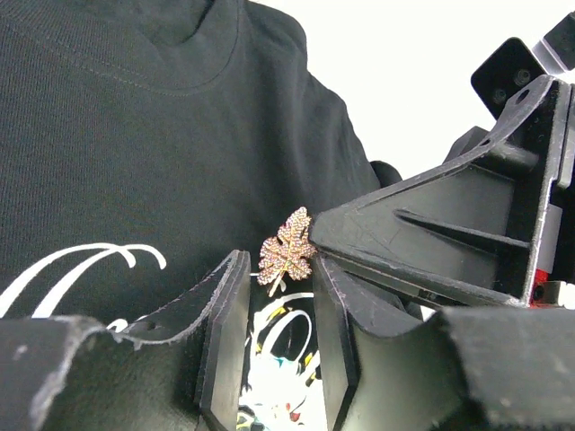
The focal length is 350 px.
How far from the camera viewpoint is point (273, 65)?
0.241 metres

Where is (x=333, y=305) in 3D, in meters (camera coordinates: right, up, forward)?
(0.011, -0.022, 0.089)

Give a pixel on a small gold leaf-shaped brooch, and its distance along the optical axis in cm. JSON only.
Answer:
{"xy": [287, 251], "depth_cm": 16.6}

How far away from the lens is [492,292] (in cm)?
11.7

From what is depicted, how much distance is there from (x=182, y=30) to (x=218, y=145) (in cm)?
6.4

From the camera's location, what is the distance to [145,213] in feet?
0.419

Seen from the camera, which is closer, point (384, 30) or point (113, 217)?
point (113, 217)

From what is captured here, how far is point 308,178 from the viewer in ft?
0.755

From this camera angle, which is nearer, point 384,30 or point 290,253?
point 290,253

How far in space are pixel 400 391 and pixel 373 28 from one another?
1.136 feet

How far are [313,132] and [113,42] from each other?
0.477ft

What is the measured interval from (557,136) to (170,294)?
0.506 feet

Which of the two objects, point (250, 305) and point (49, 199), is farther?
point (250, 305)

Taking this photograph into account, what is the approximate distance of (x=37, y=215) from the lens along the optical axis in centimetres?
10.0

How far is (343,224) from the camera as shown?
0.131 meters

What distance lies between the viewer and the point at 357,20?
1.062ft

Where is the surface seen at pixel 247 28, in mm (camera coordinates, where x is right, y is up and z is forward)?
(-27, 126, 234)

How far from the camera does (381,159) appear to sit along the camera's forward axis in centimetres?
38.2
